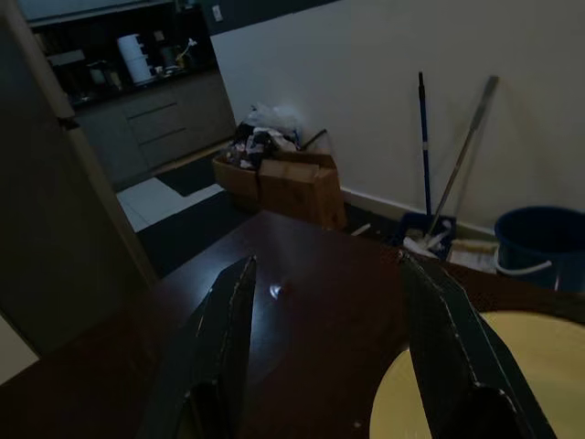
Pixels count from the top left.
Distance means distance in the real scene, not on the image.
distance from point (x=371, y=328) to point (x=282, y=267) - 182 mm
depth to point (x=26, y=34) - 1062 mm
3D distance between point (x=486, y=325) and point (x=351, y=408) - 312 mm
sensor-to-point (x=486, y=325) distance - 78 mm
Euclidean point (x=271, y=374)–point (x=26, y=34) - 1215 mm
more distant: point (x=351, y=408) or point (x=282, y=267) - point (x=282, y=267)
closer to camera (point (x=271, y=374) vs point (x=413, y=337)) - point (x=413, y=337)
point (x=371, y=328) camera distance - 429 mm
